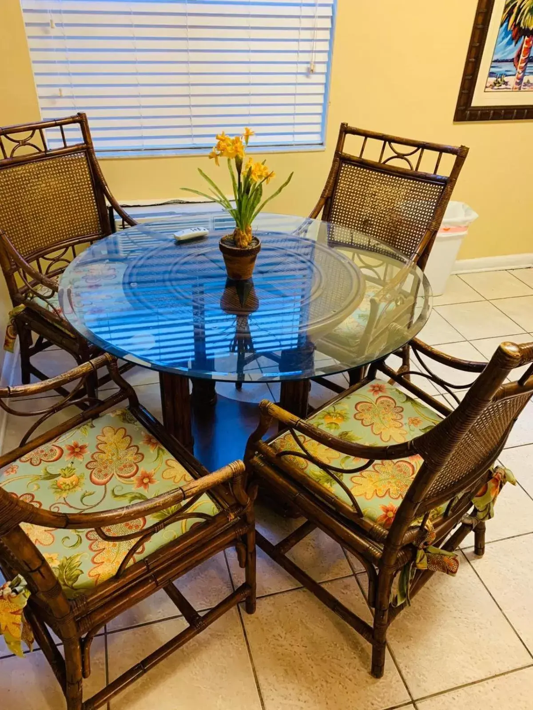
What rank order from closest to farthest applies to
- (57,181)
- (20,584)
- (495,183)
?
1. (20,584)
2. (57,181)
3. (495,183)

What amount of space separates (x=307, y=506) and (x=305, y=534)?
0.29 m

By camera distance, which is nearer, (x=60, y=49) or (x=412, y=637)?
(x=412, y=637)

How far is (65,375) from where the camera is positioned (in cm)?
130

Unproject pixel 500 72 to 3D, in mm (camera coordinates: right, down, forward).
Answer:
(1240, -1501, 2799)

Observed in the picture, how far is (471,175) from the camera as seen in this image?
10.2 feet

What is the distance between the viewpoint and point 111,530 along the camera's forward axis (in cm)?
117

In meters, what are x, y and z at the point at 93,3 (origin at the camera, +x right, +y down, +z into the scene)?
(-0.72, -1.45, 2.18)

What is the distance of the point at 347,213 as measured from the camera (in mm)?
2266

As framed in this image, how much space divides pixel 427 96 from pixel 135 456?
2.45 meters

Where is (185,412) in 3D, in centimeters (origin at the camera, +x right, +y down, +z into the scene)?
(-25, 18, 164)

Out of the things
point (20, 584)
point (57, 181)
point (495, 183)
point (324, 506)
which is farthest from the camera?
point (495, 183)

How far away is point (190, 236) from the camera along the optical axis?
74.0 inches

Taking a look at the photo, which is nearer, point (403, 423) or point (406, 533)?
point (406, 533)

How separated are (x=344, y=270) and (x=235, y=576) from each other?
102 cm

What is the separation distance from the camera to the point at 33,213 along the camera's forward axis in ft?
6.65

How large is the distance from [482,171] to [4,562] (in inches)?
122

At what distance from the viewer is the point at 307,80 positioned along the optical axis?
260cm

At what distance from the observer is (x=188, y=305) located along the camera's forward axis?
1.50 m

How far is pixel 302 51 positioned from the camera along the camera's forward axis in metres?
2.51

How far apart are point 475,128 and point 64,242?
2.29m

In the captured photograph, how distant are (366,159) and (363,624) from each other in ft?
5.64

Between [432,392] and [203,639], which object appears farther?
[432,392]
